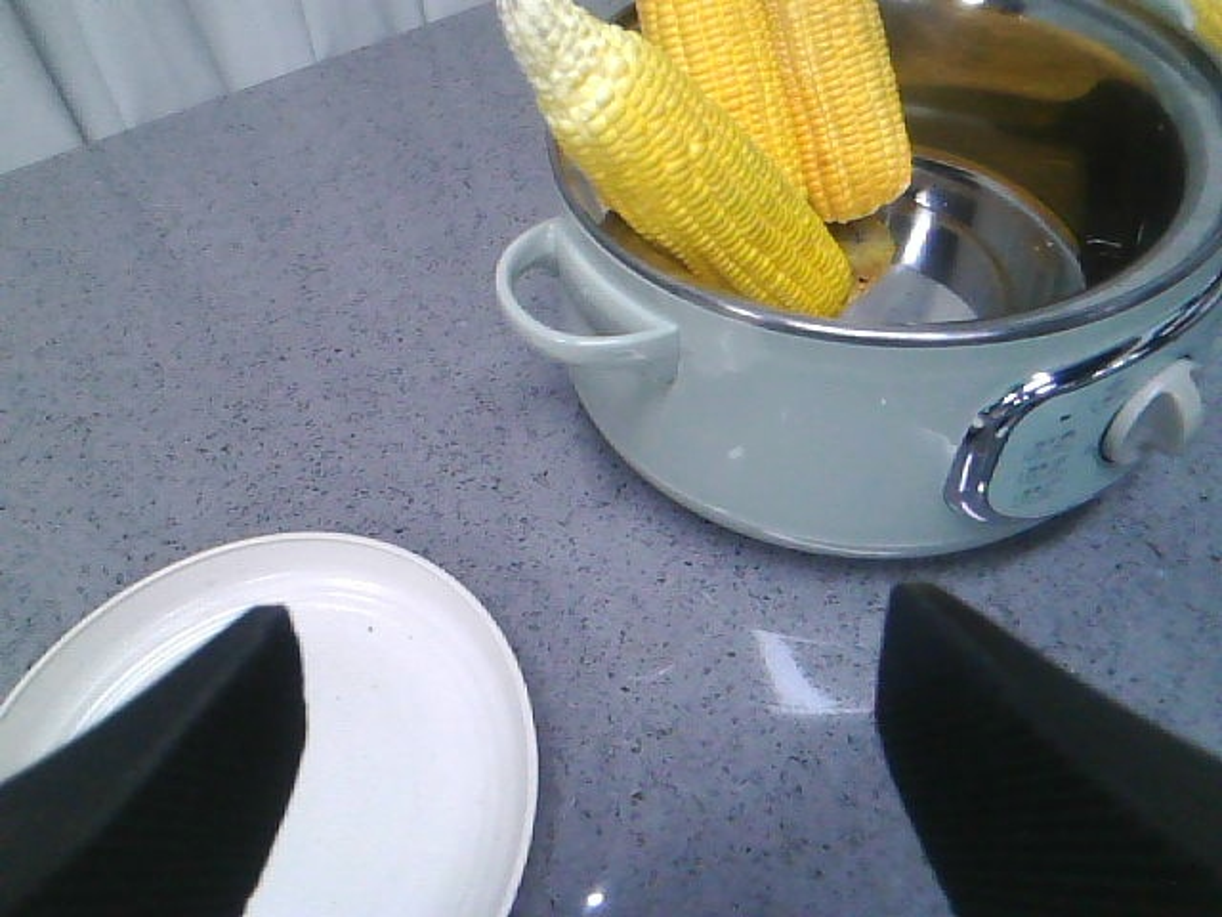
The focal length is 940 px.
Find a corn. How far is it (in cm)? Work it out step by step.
Position in the image: (663, 153)
Edge pixels: (617, 211), (716, 105)
Span in pixels = sqrt((716 - 617)^2 + (211 - 105)^2) = 145 px
Real span ≈ 4.5 cm
Distance = focal length * real span / span in pixels = 940 * 4.5 / 145 = 29.2 cm
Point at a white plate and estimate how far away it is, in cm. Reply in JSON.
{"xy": [409, 816], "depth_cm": 31.9}
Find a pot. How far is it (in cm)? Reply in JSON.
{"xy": [1033, 339], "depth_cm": 26.9}
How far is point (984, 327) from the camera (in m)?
0.27
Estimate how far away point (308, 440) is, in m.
0.44
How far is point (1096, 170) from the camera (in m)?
0.38
